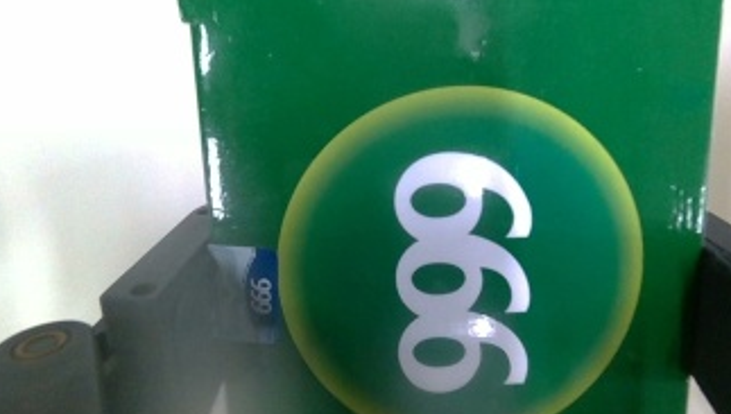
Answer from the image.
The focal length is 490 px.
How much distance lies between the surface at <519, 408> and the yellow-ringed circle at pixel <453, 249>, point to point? 0.029 metres
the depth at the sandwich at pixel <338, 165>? can't see any sandwich
